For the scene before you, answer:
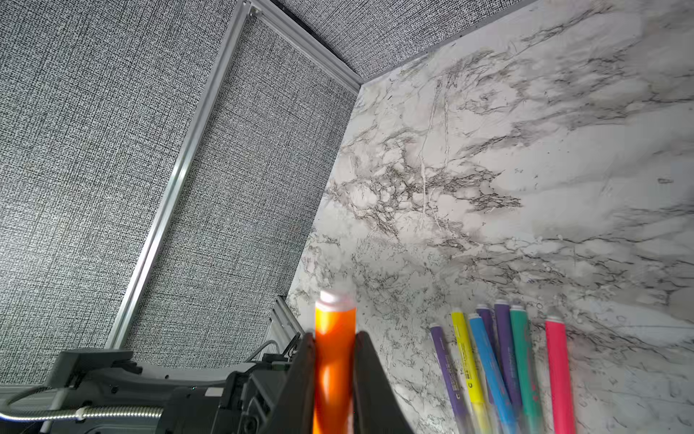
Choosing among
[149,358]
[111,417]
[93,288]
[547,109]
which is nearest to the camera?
[111,417]

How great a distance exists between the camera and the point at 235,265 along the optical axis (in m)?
0.749

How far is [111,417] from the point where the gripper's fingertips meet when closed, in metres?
0.286

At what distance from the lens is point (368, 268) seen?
0.509 m

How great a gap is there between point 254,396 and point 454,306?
11.77 inches

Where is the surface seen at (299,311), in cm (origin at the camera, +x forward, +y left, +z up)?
(68.4, 10.8, -26.4)

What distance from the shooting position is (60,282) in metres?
0.566

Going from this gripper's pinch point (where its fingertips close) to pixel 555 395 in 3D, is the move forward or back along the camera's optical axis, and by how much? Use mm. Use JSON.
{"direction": "forward", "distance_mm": 139}

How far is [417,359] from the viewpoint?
36.4cm

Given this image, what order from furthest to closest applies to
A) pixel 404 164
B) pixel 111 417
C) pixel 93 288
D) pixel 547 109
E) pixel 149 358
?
1. pixel 149 358
2. pixel 93 288
3. pixel 404 164
4. pixel 547 109
5. pixel 111 417

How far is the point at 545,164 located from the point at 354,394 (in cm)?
36.5

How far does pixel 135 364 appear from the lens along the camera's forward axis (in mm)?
330

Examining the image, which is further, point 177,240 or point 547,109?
point 177,240

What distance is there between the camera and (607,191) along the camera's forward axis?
255 mm

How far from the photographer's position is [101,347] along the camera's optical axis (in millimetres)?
618

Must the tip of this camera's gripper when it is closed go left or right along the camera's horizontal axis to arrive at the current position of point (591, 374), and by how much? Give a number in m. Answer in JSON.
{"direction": "right", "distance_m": 0.237}

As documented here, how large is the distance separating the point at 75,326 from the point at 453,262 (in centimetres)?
86.4

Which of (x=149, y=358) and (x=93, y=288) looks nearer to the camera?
(x=93, y=288)

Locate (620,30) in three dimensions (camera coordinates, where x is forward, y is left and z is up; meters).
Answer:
(0.287, -0.335, 0.198)

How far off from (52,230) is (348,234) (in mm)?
674

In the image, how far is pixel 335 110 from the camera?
0.847 m

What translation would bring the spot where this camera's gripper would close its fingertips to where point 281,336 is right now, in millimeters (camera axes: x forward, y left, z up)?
(622, 167, -297)

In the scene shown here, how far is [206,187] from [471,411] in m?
0.723

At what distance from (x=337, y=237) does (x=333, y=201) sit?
0.393 feet

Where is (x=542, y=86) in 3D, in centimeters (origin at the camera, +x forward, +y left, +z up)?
(33.8, -28.5, 16.1)

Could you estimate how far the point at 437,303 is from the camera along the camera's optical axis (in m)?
0.366
